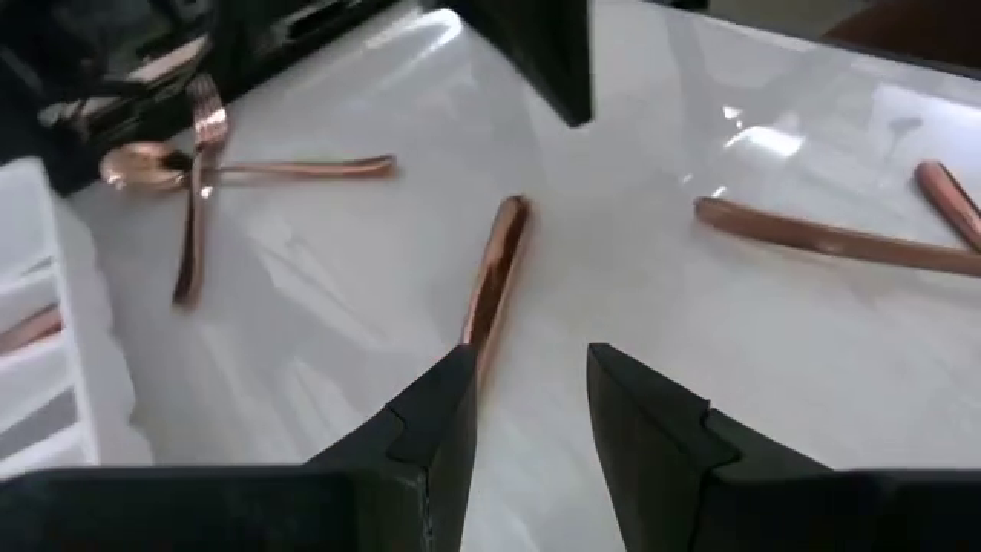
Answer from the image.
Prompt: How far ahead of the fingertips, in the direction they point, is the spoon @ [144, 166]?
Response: 22.2 centimetres

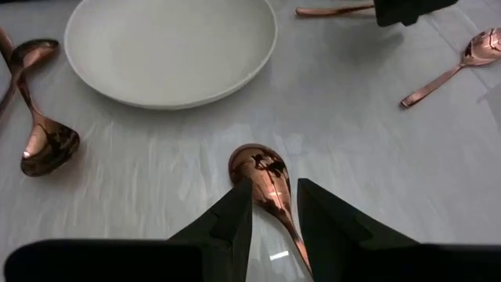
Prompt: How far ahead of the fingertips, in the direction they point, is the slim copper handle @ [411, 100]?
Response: 14.4 centimetres

